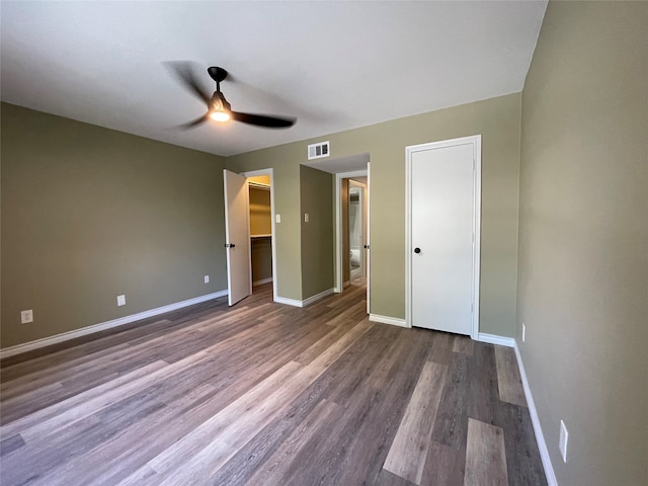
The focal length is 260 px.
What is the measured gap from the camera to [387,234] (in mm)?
3094

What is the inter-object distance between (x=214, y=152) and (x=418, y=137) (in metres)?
3.16

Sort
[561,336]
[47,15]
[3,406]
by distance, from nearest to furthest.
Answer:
[561,336] < [47,15] < [3,406]

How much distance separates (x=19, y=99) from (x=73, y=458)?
9.99ft

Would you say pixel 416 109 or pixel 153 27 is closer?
pixel 153 27

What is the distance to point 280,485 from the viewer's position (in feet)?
4.04

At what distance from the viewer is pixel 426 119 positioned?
2.78 metres

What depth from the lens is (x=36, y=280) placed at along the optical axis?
2.68m

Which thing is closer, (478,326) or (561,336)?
(561,336)

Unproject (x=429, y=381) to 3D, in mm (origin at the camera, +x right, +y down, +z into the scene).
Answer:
(819, 1070, 2018)

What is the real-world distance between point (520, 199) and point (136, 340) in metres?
4.10

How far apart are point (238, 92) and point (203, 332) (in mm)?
2539

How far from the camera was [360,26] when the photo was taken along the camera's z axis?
158 centimetres

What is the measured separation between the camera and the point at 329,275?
453 centimetres

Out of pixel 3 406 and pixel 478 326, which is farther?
pixel 478 326

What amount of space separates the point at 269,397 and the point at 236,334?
1.22 m

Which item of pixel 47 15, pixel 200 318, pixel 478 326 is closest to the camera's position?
pixel 47 15

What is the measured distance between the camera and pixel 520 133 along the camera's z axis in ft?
7.71

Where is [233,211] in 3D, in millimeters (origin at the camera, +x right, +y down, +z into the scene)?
(-1387, -488, 3986)

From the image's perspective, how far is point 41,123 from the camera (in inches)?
104

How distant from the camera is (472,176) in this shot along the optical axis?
2.59 meters

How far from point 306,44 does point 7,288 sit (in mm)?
3498

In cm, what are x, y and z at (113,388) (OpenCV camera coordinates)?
(-161, 112, 200)
